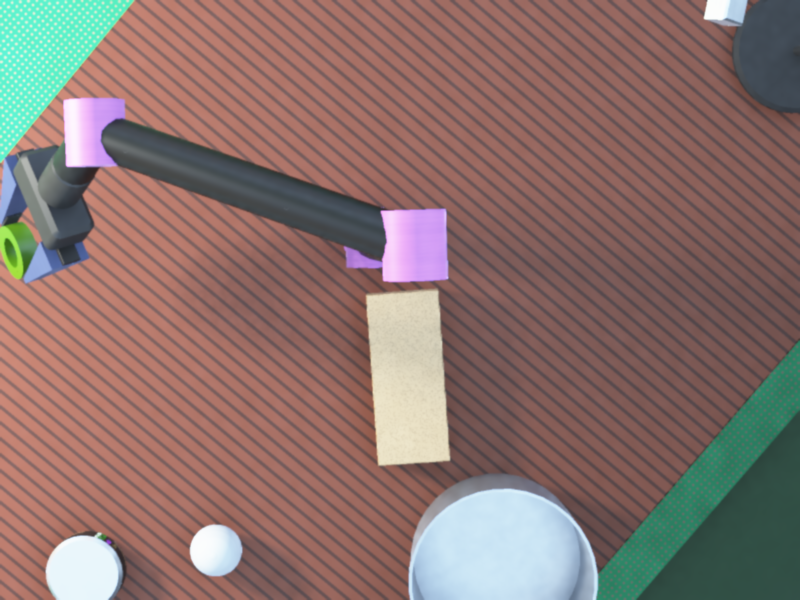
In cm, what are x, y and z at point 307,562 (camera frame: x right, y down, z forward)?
(-10.5, 29.7, 175.6)

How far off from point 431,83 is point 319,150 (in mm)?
145

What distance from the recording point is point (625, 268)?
1.736 meters

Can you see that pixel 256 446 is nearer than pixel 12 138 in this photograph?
Yes

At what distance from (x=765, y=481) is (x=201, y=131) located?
1.041 meters

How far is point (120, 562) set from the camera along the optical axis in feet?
5.662

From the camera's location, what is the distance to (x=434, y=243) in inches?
48.69

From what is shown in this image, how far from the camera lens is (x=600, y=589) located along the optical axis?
7.880 feet

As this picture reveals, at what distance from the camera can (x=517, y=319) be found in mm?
1740

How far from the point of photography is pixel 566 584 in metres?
1.753

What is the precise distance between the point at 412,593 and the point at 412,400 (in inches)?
8.25

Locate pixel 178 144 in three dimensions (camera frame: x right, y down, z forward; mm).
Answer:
(-187, -131, 1309)

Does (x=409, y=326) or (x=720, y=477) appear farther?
(x=720, y=477)

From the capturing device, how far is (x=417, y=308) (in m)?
1.699

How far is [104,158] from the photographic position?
1326 mm

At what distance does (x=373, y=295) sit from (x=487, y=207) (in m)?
0.164

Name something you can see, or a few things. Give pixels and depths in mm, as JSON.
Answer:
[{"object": "box", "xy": [408, 377], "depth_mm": 1703}, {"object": "ball", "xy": [216, 550], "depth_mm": 1699}]

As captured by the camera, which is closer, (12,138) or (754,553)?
(754,553)
